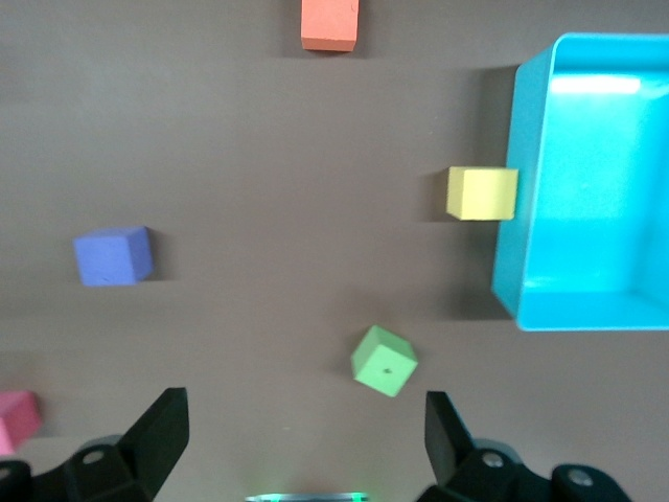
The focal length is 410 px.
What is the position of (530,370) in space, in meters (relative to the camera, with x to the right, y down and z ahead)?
(0.293, 0.179, 0.608)

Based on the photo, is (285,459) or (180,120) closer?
(180,120)

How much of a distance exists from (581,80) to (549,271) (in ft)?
0.828

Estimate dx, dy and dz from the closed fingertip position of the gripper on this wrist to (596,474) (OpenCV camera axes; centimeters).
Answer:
(7.2, -0.8, -6.9)

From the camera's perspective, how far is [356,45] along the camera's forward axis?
0.484m

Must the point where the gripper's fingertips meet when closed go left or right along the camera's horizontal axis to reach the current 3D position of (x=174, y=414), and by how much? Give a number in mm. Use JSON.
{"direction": "left", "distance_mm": 45}

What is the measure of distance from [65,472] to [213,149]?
18.04 inches

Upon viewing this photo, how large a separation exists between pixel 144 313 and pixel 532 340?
1.841ft

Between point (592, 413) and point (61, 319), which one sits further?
point (592, 413)

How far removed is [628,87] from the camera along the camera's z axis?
508 millimetres

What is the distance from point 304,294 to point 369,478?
332 mm

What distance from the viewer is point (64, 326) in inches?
22.22

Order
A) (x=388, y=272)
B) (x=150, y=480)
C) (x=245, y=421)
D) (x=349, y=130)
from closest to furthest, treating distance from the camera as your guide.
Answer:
(x=150, y=480) → (x=349, y=130) → (x=388, y=272) → (x=245, y=421)

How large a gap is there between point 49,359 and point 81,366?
0.044m

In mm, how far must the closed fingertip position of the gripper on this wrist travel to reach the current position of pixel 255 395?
479

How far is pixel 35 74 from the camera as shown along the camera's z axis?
481mm

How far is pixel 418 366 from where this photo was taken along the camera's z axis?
600 mm

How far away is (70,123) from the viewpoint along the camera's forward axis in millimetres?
496

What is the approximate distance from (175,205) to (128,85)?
153 mm

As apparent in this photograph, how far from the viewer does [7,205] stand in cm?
51.9

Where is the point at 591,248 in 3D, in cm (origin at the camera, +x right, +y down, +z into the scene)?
(35.6, -0.6, 56.2)

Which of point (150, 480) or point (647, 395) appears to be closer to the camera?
point (150, 480)

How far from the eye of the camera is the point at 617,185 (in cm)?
54.0

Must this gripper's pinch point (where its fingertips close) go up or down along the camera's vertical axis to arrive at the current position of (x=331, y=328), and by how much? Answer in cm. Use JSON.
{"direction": "down", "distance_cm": 4.9}

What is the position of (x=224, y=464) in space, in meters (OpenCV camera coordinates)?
(-0.178, 0.335, 0.633)

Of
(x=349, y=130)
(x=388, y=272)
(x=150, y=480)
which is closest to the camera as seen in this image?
(x=150, y=480)

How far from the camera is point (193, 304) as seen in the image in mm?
563
